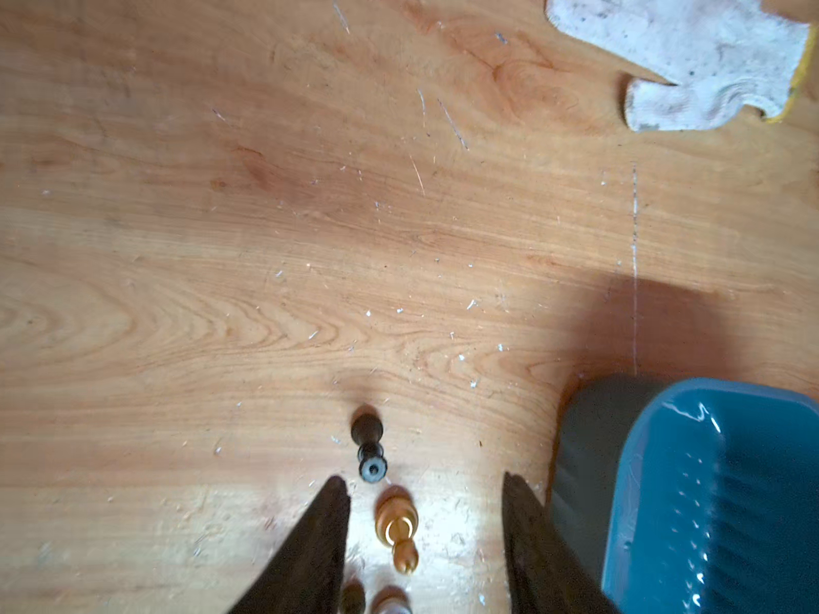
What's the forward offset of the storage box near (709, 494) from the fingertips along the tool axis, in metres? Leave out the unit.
0.105
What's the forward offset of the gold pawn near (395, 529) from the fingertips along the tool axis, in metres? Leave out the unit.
0.053
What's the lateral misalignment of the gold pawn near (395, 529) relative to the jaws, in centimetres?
left by 1.4
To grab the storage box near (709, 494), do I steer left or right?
right
